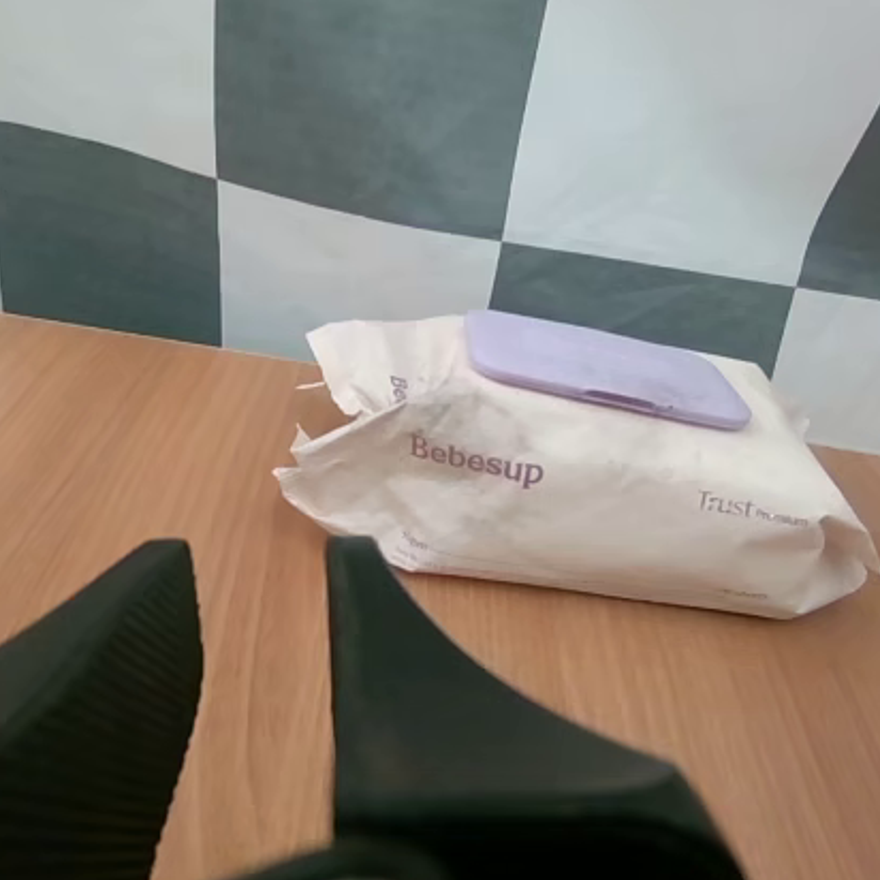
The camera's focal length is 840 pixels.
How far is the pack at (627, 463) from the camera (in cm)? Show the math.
Actual size ≈ 18.1 cm
Edge pixels: (342, 427), (840, 491)
Apparent size = √((840 - 342)² + (491 - 427)²) = 502 px
Distance = focal length · actual size / apparent size = 840 · 18.1 / 502 = 30.3 cm
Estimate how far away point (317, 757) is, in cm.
25.7
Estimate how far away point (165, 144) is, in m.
0.43
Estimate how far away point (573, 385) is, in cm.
30.3
